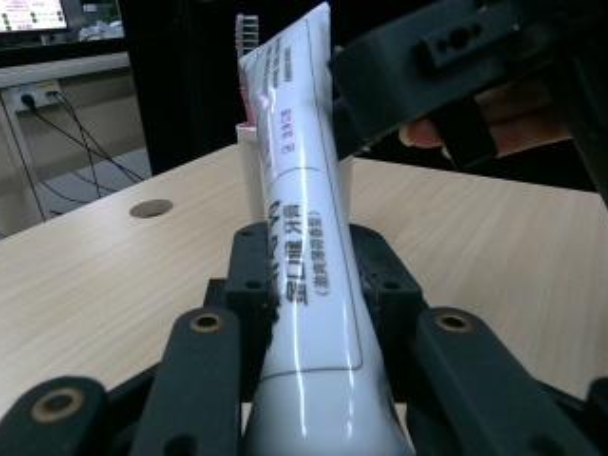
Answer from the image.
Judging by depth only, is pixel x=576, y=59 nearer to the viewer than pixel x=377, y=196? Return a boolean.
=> true
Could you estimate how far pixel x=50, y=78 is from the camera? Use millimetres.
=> Around 1376 mm.
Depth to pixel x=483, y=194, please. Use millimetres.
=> The depth is 447 mm.
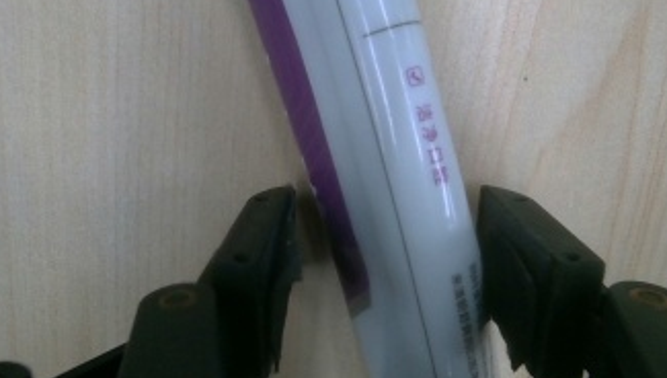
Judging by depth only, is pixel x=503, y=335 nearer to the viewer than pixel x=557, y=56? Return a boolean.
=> true
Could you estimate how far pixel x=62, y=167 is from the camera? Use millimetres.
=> Around 109 mm.
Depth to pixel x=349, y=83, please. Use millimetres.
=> The depth is 74 mm.
